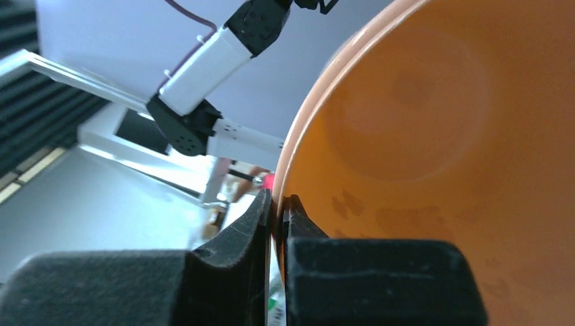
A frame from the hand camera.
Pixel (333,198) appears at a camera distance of 0.197 m.
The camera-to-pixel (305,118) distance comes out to 0.116 m.
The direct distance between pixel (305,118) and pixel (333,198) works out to 0.094 m.
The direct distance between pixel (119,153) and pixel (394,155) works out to 3.958 m.
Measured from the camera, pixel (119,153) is 3.527 m away.
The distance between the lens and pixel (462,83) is 0.192 m.
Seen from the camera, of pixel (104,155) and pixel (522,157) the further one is pixel (104,155).
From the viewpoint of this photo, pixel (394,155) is 0.214 m away.
